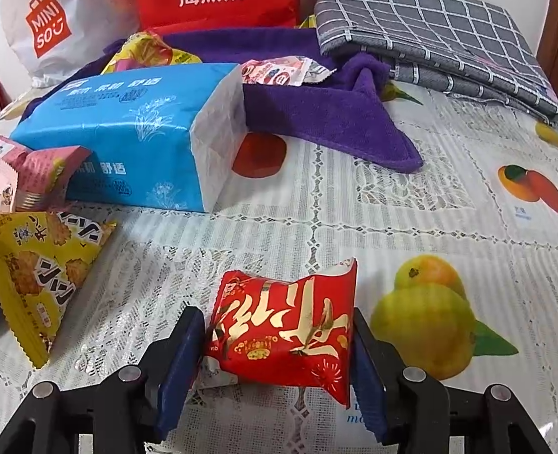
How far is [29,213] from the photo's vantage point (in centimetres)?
10.2

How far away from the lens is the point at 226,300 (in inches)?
4.34

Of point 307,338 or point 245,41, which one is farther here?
point 245,41

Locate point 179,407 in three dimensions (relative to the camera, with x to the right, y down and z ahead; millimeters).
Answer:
(-28, 51, 73)

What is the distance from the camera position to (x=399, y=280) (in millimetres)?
137

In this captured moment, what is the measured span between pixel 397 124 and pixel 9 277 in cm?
27.2

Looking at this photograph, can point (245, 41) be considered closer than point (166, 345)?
No

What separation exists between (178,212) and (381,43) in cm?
25.6

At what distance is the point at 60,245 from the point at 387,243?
162 millimetres

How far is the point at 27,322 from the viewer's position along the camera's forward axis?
9.3 centimetres

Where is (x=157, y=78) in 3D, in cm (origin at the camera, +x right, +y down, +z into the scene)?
(-7.2, -9.0, 15.9)

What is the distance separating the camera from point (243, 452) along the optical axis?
87mm

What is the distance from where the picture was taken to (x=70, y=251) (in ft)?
0.41

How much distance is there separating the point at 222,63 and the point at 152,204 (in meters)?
0.10

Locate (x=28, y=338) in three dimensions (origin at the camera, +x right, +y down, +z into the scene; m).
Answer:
(-0.107, 0.047, 0.092)

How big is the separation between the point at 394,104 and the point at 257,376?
0.843 feet

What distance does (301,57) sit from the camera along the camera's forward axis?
286 millimetres

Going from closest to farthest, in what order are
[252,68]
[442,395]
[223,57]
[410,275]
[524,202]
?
[442,395] → [410,275] → [524,202] → [252,68] → [223,57]

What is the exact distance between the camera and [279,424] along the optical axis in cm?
9.4

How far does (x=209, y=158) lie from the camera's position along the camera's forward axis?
15.6cm

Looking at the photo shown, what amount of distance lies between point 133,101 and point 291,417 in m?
0.17

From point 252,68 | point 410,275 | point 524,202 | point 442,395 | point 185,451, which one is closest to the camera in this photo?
point 442,395
